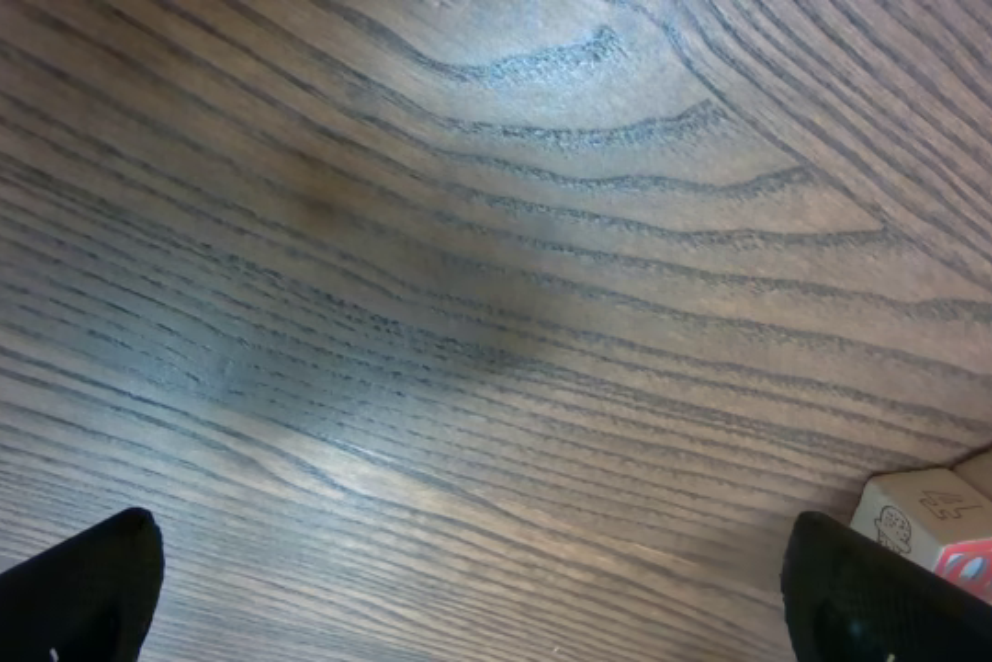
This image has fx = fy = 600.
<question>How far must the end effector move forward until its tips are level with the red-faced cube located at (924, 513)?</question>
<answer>0.069 meters</answer>
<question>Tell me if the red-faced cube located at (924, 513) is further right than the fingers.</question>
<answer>yep</answer>
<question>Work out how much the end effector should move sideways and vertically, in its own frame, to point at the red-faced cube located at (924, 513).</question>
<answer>right by 0.144 meters / down by 0.059 meters</answer>
